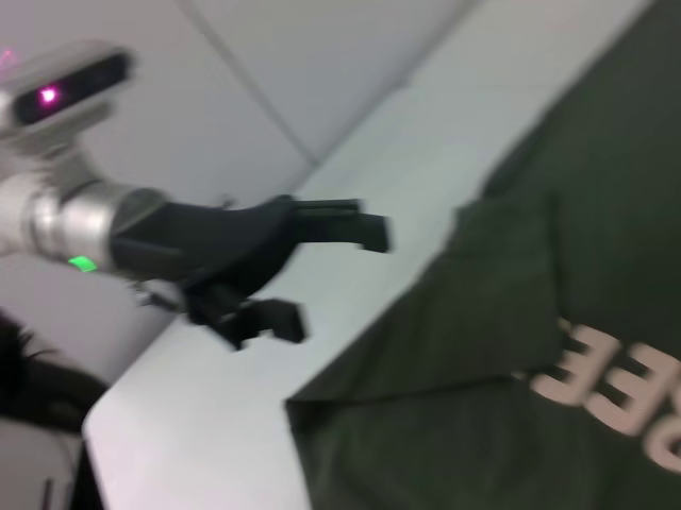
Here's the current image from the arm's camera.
the depth at the shirt at (511, 351)? I need it in centimetres. Reply in plain English. About 44.9 centimetres from the camera.
More than 200 centimetres between the camera and pixel (212, 192)? no
Work out how much farther pixel (45, 437) lies from the camera than pixel (228, 126) does. I need it in centimetres. Reply in plain English. I'd say 95.5 centimetres.
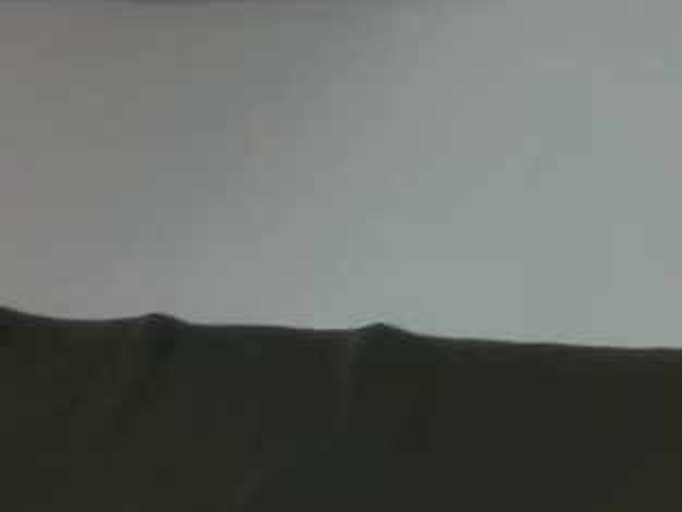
the depth at pixel (434, 127)? I need it in centimetres. Reply in plain English. About 65.6 centimetres from the camera.
More than 59 centimetres between the camera and pixel (415, 458)? no
Work out how much farther pixel (319, 107) lies from the camera than pixel (208, 227) does. I need it in centimetres. Reply in plain English. I'd say 12.5 centimetres.
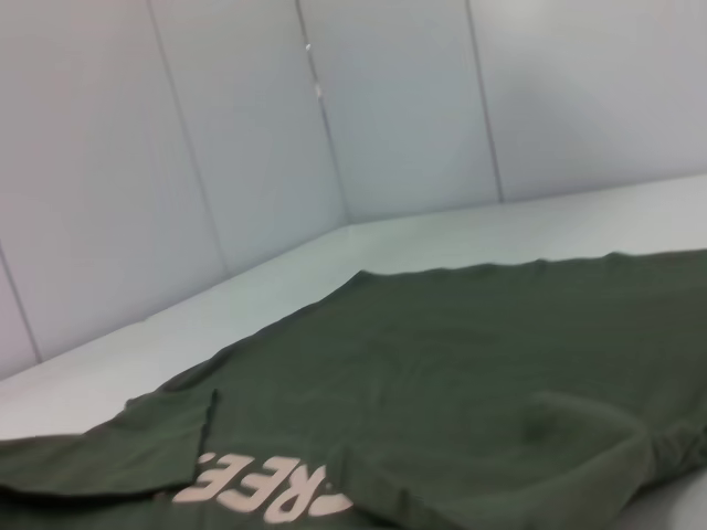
the depth at the shirt at (475, 377)? I need it in centimetres. Reply in plain English. About 52.5 centimetres from the camera.
More than 80 centimetres between the camera and pixel (409, 244)? yes
Work out how much farther pixel (488, 81) lies from the camera than pixel (309, 483) does. I need it in centimetres. Reply in plain English. I'd say 82.9 centimetres.
